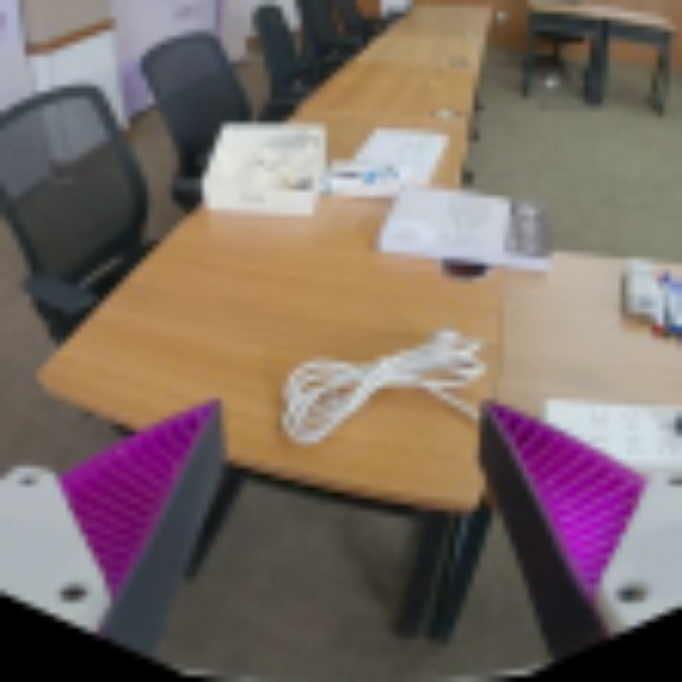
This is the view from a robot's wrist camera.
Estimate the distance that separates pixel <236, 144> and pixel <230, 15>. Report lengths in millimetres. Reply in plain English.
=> approx 4307 mm
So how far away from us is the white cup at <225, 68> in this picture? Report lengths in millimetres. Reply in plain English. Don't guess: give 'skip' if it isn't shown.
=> skip
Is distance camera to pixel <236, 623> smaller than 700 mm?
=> No.
